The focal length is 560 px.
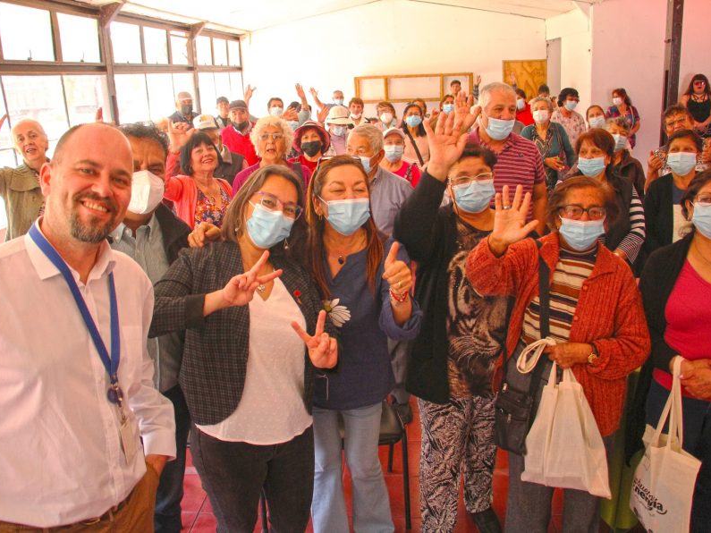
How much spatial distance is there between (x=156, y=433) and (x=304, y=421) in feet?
1.58

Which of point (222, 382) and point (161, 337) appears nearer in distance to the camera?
point (222, 382)

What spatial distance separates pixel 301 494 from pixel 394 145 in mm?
2923

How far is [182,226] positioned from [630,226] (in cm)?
244

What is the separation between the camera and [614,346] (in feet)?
6.34

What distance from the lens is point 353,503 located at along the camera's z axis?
2.26 metres

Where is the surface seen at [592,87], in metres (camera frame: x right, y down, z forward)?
(3.73, -2.82, 8.83)

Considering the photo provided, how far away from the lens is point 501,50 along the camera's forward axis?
12.8 meters

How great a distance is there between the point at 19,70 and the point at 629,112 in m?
7.83

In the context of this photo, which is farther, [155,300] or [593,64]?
[593,64]

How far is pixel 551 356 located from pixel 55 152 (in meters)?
1.65

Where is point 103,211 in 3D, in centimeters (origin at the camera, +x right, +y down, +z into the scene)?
(-59, -13, 131)

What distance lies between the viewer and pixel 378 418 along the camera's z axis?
212 centimetres

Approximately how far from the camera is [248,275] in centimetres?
163

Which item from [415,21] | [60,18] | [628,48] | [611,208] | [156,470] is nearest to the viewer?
[156,470]

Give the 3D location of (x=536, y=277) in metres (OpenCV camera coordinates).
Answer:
(0.65, 0.04, 2.02)

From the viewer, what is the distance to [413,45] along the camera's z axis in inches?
513

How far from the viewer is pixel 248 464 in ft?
5.98

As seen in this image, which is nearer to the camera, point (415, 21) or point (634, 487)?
point (634, 487)

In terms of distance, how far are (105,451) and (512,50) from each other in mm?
13291

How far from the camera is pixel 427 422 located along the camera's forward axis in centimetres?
226

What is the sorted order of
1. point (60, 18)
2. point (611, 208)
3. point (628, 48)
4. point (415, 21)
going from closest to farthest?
point (611, 208) → point (60, 18) → point (628, 48) → point (415, 21)

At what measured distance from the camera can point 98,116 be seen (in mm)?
4187
